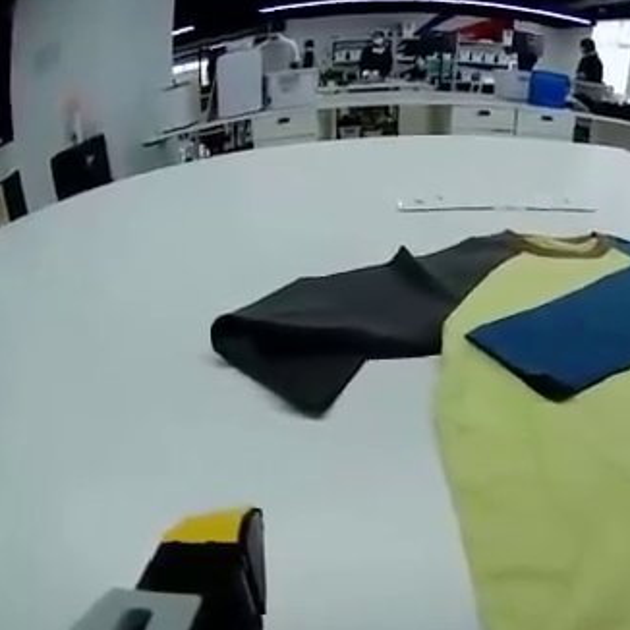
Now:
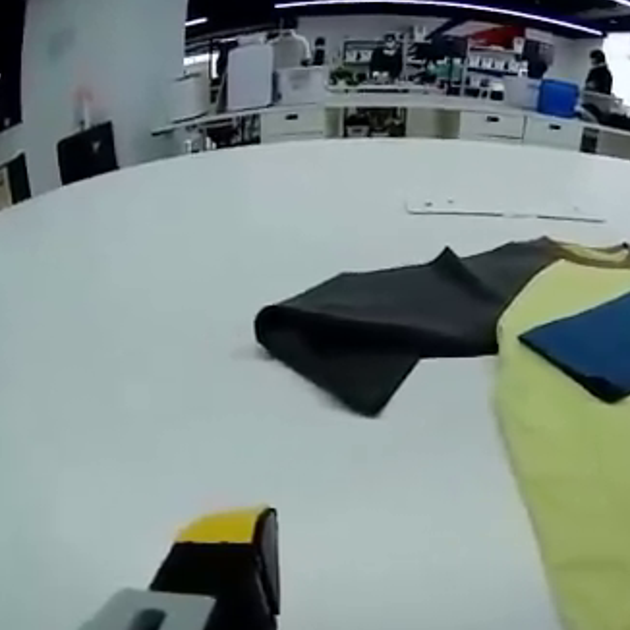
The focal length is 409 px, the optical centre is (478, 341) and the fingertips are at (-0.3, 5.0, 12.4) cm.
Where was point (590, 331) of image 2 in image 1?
[541, 326]
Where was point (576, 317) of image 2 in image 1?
[529, 312]
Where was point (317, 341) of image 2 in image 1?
[267, 347]
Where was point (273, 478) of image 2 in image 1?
[232, 481]
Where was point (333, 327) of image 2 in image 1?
[281, 333]
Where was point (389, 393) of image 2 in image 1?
[334, 395]
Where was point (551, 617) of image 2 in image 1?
out of view
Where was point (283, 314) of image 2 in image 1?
[236, 322]
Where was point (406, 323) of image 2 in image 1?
[353, 326]
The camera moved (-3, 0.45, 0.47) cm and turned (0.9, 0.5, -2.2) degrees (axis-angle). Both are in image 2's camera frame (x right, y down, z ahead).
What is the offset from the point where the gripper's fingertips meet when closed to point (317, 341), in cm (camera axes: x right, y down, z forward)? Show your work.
In image 1: (267, 347)
Lens distortion: too large to triangulate
Estimated depth ≈ 26.4 cm
Right of the camera ≈ -11.0 cm
Down from the camera ≈ 0.0 cm
From the fingertips = (right, down, depth) - fingertips = (-11.0, 0.0, 26.4) - (-0.3, 5.0, 12.4) = (-10.7, -5.0, 14.0) cm
Between the fingers? no
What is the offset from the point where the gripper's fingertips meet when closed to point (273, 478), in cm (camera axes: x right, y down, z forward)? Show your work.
In image 1: (232, 481)
Lens distortion: too large to triangulate
Estimated depth ≈ 18.8 cm
Right of the camera ≈ -10.9 cm
Down from the camera ≈ 7.2 cm
From the fingertips = (right, down, depth) - fingertips = (-10.9, 7.2, 18.8) - (-0.3, 5.0, 12.4) = (-10.6, 2.2, 6.4) cm
Between the fingers? no
